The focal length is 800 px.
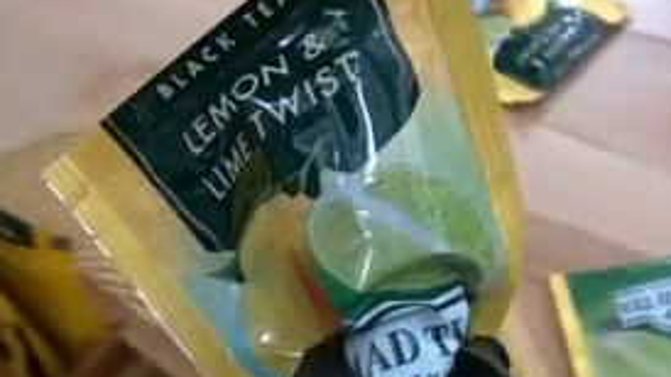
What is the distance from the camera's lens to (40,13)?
17.15 inches

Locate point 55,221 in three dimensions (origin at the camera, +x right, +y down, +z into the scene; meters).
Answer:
(-0.116, 0.014, 0.327)

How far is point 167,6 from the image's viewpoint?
15.91 inches

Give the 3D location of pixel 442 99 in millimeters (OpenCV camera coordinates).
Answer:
(15, -12, 112)

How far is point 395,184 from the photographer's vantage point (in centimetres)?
11.0

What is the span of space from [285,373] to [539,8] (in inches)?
9.87

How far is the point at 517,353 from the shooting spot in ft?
0.78

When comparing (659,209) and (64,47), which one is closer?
(659,209)

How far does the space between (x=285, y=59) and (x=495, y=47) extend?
215 mm

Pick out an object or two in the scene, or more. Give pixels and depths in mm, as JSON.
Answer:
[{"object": "lemon tea sachet", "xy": [309, 209], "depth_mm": 109}]

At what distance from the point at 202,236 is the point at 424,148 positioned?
0.03 meters

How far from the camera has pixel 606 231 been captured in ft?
0.84

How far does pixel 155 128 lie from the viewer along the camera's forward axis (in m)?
0.11

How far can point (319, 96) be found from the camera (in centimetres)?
11.2

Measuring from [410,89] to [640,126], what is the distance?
0.629ft

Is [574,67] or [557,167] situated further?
[574,67]

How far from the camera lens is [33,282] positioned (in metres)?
0.22

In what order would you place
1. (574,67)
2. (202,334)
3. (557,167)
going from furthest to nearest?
(574,67) > (557,167) > (202,334)
